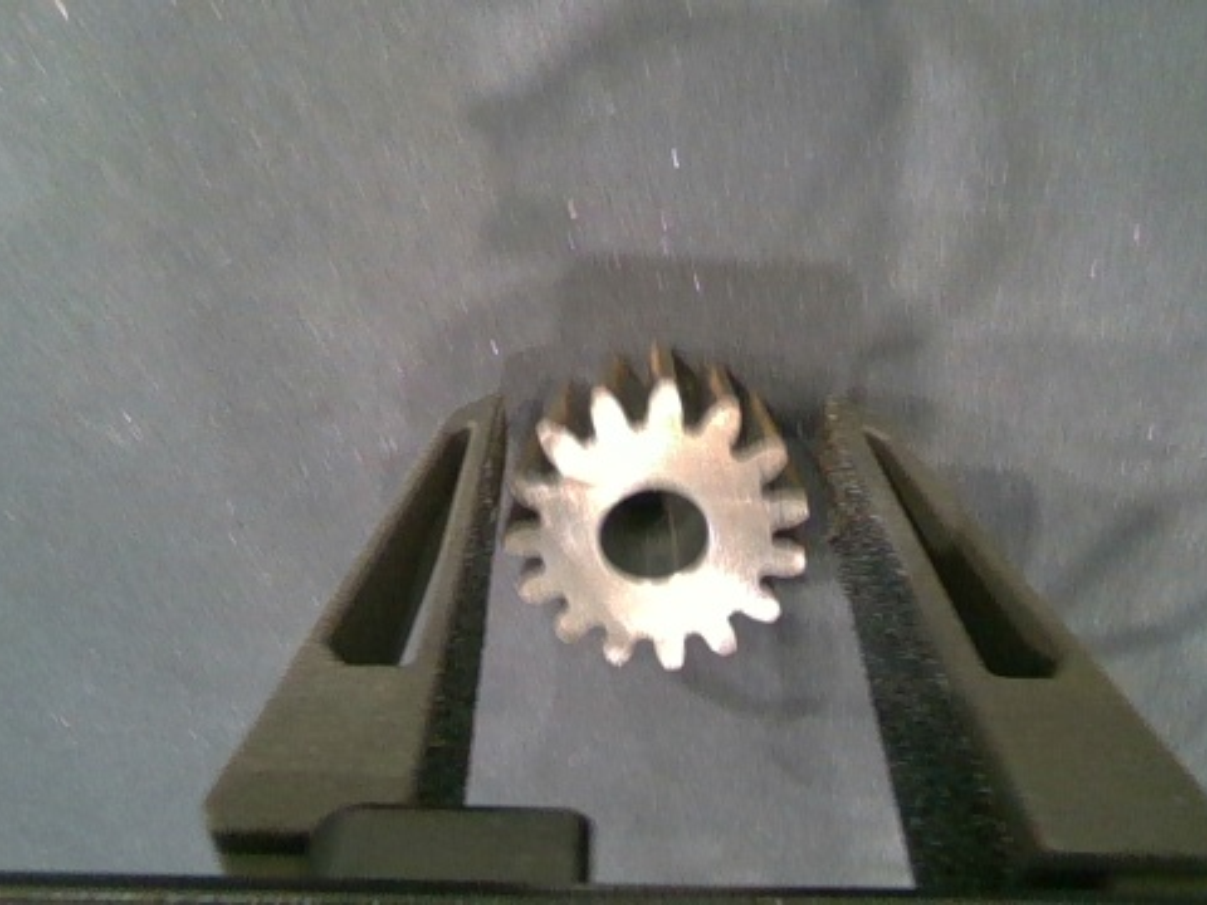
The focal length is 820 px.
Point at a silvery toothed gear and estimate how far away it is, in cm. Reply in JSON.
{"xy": [667, 473], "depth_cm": 10.8}
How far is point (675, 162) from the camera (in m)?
0.12
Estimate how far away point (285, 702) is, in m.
0.07
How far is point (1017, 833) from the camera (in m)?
0.06
